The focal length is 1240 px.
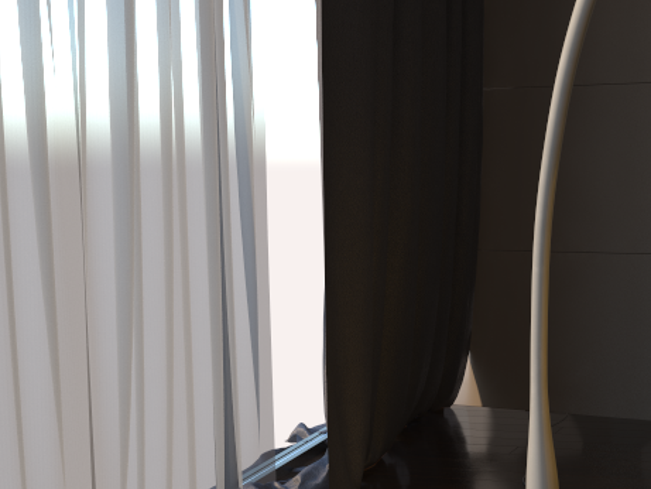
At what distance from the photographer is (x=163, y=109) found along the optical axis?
3382mm

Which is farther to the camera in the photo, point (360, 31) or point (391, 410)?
point (391, 410)

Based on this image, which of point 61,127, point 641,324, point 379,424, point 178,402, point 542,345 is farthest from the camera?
point 641,324

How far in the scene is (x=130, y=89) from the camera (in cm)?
316

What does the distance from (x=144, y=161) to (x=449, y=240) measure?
182cm

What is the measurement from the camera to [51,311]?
2.87 meters

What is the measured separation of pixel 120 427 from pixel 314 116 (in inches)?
72.7

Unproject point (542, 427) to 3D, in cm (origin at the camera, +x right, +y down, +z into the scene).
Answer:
(57, 49, 327)

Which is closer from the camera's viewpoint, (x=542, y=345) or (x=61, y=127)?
(x=61, y=127)

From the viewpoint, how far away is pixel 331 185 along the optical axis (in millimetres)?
3644

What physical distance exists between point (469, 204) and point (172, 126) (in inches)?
73.6

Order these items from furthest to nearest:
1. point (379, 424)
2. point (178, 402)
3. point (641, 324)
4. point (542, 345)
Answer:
point (641, 324)
point (379, 424)
point (178, 402)
point (542, 345)

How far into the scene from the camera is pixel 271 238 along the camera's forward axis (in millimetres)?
4320

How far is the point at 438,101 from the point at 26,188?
2090 mm

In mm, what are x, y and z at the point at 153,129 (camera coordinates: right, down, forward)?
(-434, -296, 3377)

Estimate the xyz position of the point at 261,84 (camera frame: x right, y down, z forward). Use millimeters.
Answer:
(-190, -503, 4046)

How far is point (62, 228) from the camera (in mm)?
2979

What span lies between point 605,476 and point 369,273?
113 cm

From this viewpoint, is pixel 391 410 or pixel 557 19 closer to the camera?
pixel 391 410

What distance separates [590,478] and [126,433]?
5.49ft

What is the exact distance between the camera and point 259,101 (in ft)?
13.2

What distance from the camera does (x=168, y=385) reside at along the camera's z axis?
11.1 feet

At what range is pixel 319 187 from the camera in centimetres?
476
